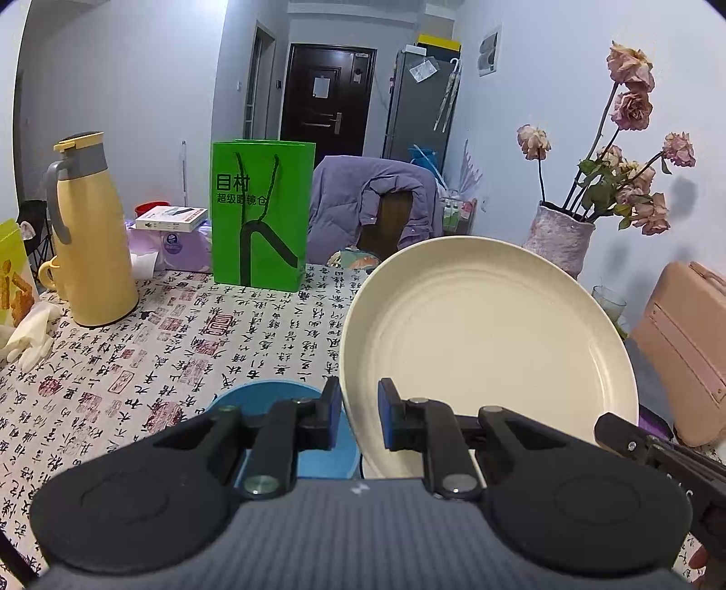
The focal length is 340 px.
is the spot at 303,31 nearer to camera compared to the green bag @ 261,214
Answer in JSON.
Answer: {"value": false}
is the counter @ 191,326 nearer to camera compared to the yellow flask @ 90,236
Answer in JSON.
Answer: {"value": false}
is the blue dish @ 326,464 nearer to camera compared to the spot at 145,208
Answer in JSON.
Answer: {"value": true}
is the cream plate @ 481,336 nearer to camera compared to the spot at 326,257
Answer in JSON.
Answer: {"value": true}
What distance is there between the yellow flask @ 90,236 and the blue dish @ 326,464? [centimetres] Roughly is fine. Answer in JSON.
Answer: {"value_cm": 48}
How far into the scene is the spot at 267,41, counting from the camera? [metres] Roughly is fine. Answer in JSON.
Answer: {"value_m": 3.06}
